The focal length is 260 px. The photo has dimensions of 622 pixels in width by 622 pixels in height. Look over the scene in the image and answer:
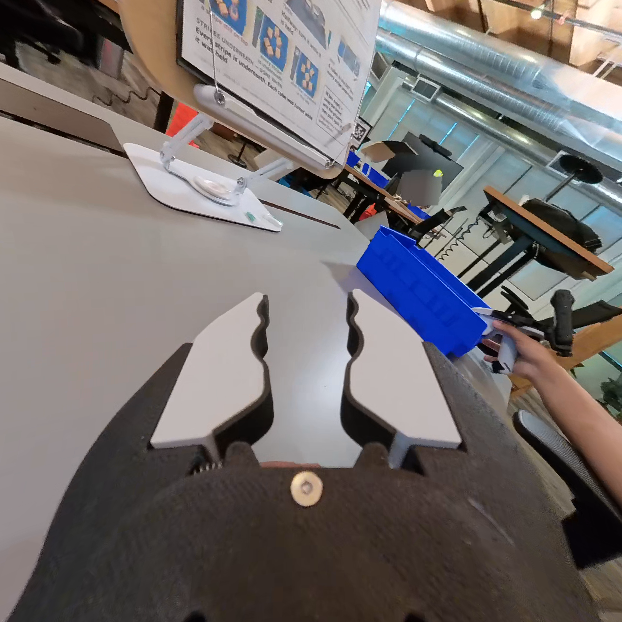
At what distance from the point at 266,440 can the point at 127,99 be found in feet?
12.520

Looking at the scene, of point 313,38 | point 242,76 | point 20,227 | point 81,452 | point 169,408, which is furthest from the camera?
point 313,38

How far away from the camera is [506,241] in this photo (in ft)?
7.435

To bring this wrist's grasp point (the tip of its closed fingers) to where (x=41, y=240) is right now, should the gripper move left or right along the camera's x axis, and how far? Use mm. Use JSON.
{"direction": "left", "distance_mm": 206}

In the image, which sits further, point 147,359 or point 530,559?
point 147,359

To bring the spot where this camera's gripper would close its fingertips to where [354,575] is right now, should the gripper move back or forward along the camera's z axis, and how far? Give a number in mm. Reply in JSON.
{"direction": "back", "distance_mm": 104}

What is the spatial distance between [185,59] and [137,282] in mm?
203

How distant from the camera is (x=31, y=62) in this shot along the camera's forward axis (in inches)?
79.57

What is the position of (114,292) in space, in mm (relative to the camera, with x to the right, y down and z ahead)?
(-154, -14, 204)

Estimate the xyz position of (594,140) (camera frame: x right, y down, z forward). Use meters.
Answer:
(4.026, -2.426, 3.704)

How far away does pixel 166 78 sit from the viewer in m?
0.237

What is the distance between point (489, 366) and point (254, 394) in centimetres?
72.6

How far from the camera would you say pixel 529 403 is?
118.94 inches

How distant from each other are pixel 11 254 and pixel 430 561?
0.276 metres

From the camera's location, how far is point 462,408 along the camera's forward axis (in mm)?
70

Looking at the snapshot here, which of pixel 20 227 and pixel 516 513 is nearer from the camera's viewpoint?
pixel 516 513

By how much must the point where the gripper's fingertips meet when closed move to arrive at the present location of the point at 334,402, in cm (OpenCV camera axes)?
(2.4, 9.9, 11.1)

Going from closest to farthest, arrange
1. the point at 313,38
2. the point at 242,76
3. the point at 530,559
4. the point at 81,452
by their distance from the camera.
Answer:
the point at 530,559 < the point at 81,452 < the point at 242,76 < the point at 313,38

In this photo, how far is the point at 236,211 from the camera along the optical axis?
0.435 metres

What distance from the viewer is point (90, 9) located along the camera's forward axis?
1086mm

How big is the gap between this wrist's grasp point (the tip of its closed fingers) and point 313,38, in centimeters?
37.0

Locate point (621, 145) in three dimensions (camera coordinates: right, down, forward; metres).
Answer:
(4.178, -2.232, 3.515)

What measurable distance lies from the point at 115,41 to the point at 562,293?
195.4 centimetres

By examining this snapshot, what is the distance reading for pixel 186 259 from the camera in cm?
28.3

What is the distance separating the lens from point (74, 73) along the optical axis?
2356 millimetres

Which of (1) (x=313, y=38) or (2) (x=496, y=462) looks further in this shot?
(1) (x=313, y=38)

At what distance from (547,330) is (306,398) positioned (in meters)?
0.533
